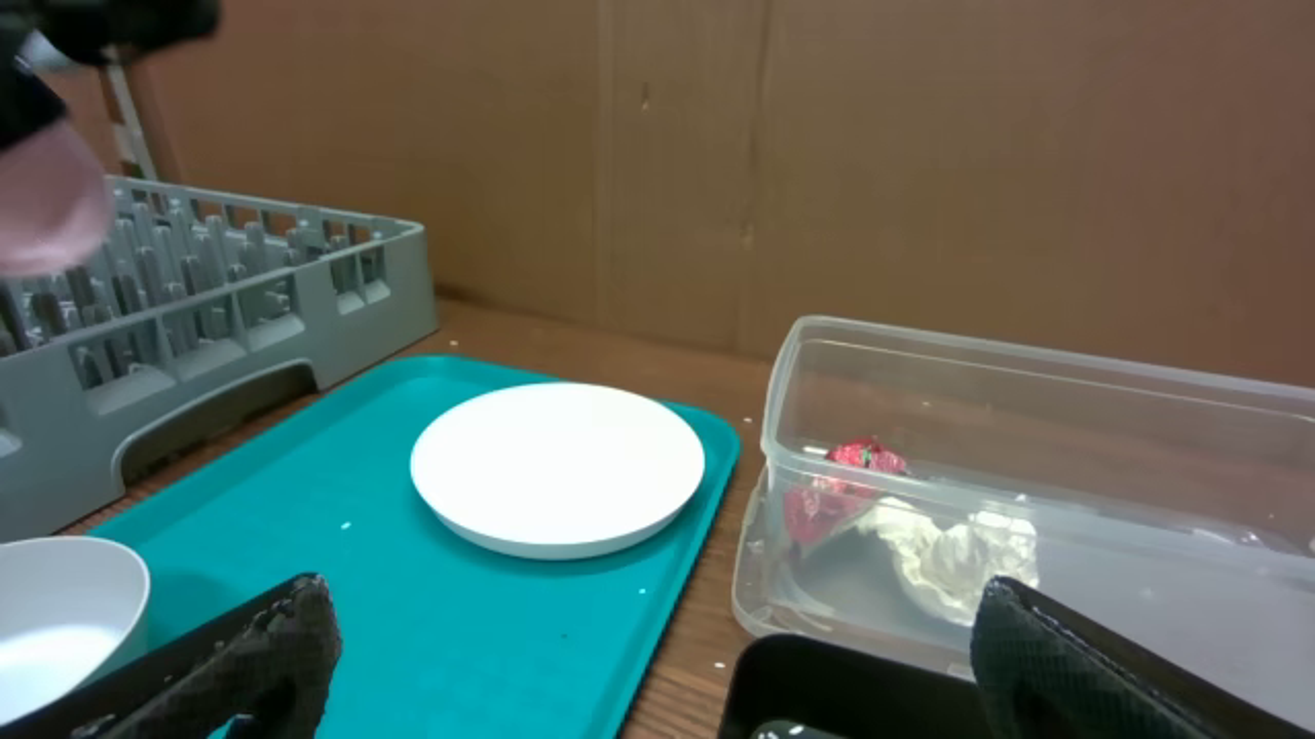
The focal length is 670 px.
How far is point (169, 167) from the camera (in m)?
0.847
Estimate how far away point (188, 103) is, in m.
0.787
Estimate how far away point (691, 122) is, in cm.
57.7
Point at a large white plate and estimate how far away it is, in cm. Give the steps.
Location: (559, 462)
Edge pixels: (411, 471), (703, 471)
Size in the image = 703 - 411 = 292 px
Real size ≈ 18.0 cm
Distance = focal length * real size / size in the image = 670 * 18.0 / 292 = 41.3 cm
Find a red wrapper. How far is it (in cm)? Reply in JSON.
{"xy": [824, 503], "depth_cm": 30.2}
